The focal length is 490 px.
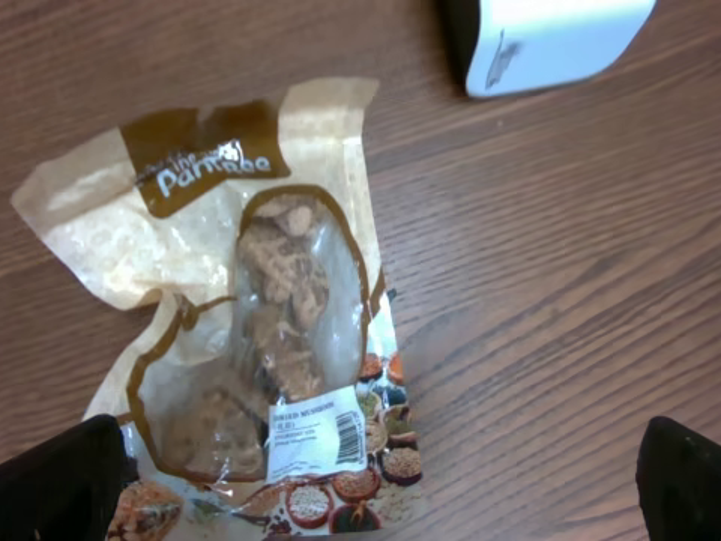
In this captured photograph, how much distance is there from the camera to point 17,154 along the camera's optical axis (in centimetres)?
25.2

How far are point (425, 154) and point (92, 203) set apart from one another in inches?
6.40

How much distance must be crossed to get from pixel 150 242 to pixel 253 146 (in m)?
0.06

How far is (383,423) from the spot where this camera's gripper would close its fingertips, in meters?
0.14

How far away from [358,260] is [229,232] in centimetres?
6.4

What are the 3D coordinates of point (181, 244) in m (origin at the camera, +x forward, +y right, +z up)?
(0.223, -0.081, 0.012)

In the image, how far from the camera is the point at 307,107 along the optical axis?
236 mm

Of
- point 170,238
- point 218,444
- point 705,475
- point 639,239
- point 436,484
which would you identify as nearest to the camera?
point 705,475

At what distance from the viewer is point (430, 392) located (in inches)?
9.83

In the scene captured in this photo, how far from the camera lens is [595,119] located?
27.3 cm

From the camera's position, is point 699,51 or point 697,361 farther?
point 699,51

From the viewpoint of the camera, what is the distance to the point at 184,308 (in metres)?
0.22

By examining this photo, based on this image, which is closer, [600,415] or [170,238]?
[170,238]

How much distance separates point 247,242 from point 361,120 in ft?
0.29

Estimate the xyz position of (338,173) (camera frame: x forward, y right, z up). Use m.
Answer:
(0.248, -0.011, 0.049)

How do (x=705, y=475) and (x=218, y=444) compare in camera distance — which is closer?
(x=705, y=475)

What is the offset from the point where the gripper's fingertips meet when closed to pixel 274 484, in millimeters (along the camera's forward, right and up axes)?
(111, -38, -57)

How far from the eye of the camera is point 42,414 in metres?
0.24

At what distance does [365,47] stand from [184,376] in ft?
0.64

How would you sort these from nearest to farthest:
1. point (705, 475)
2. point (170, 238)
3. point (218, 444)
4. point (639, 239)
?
point (705, 475), point (218, 444), point (170, 238), point (639, 239)

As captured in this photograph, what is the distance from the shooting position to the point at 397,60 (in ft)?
0.89

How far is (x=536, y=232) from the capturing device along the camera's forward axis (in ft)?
0.86

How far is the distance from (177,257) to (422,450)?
151 mm

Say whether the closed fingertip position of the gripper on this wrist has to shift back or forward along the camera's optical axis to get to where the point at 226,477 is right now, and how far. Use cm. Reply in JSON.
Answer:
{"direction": "back", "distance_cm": 2.3}

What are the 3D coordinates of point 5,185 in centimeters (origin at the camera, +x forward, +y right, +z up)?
(25.0, -18.0, 4.3)

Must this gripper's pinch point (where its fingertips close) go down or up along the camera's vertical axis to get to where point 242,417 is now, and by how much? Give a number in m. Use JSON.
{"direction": "down", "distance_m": 0.025}

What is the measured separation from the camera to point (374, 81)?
264mm
